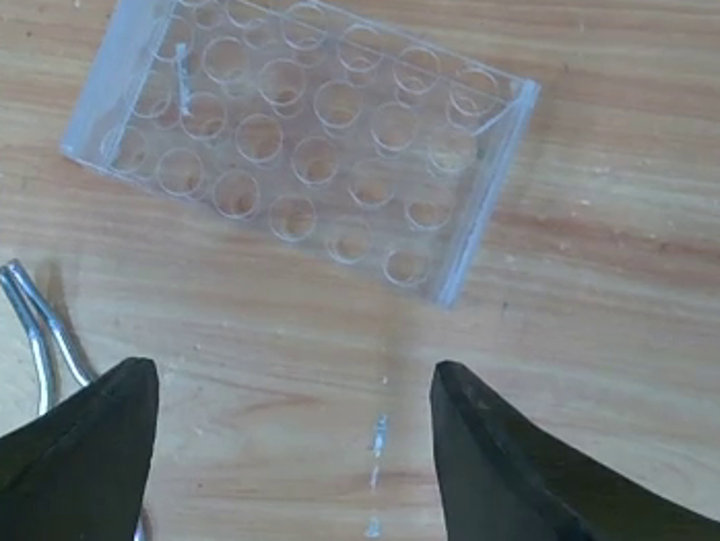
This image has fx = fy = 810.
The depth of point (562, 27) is 286mm.
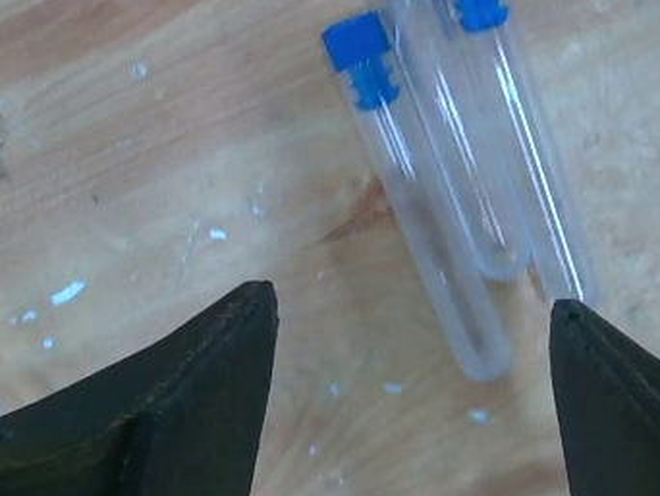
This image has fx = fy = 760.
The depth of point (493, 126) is 166mm.
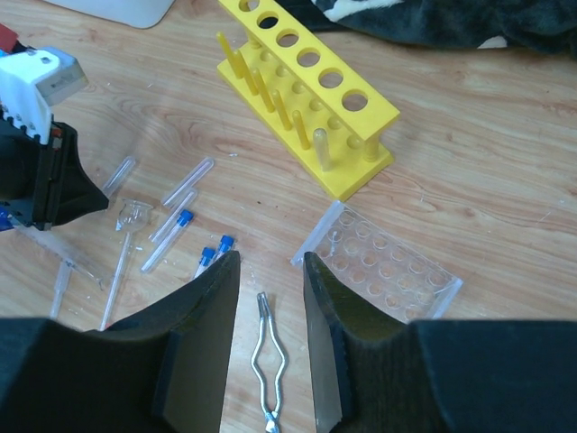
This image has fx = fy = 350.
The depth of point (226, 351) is 120mm.
